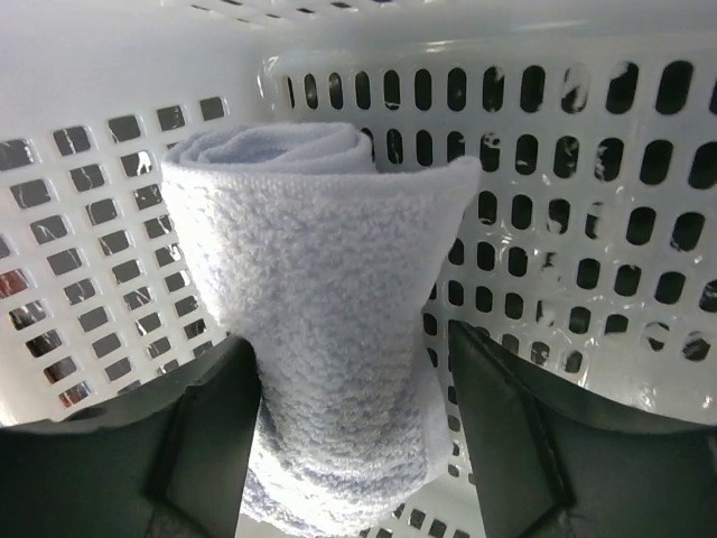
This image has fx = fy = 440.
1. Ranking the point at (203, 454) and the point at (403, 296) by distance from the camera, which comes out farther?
point at (403, 296)
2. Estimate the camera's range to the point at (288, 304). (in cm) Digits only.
11.1
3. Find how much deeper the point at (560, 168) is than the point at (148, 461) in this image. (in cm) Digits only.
4.8
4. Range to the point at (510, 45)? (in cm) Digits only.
10.9
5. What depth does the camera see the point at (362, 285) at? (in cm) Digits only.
10.9
